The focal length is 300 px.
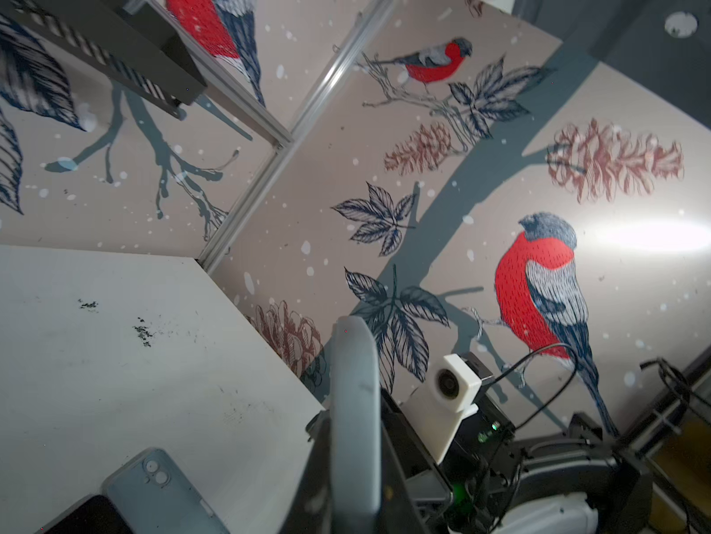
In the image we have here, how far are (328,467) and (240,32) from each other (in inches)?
27.86

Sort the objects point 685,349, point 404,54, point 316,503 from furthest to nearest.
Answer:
1. point 404,54
2. point 685,349
3. point 316,503

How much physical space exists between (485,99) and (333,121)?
0.38 meters

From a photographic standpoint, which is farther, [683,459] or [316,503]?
[683,459]

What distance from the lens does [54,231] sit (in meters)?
0.53

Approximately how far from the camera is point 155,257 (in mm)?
718

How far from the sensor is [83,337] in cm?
44.2

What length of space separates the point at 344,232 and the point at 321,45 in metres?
0.43

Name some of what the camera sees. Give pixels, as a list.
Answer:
- grey ceiling [644,60]

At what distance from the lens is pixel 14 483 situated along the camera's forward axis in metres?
0.28

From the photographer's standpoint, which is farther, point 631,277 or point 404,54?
point 404,54

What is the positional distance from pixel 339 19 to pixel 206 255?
688 millimetres

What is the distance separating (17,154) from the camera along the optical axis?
42.7 cm

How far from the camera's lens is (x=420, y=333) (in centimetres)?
72.7

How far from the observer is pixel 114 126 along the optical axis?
1.652ft

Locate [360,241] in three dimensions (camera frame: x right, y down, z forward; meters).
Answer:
(0.011, -0.062, 0.771)

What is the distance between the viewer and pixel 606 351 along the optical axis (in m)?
0.64

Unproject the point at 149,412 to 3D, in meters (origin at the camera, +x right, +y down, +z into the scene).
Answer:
(-0.294, 0.193, 0.427)
